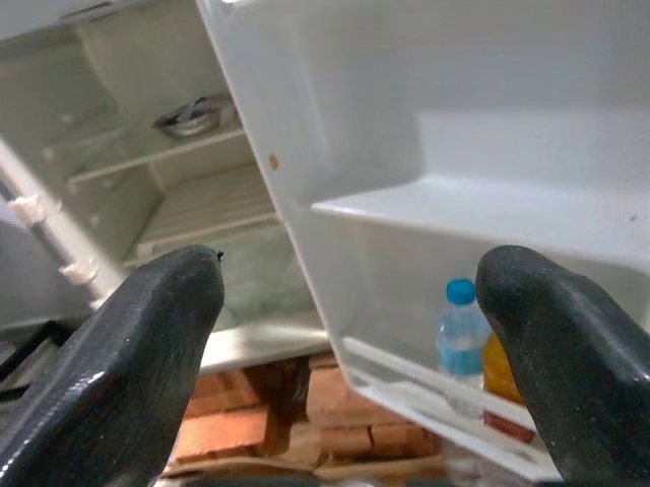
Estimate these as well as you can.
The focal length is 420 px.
Can you tell me which is farther away, the spot at pixel (x=484, y=208) or the spot at pixel (x=337, y=297)? spot at pixel (x=337, y=297)
Is the distance from the camera to the spot at pixel (x=207, y=115) smaller than the distance from the camera to the spot at pixel (x=379, y=465)? Return a boolean. true
Work out how far the spot at pixel (x=342, y=423) is from the camera's viewpoint. Give it in meters. Number only. 0.754
which one is more distant the spot at pixel (x=425, y=381) or the spot at pixel (x=248, y=120) spot at pixel (x=425, y=381)
Please compute the straight-line distance between the spot at pixel (x=342, y=423) and the spot at pixel (x=484, y=208). Give it in meters. Number only. 0.553
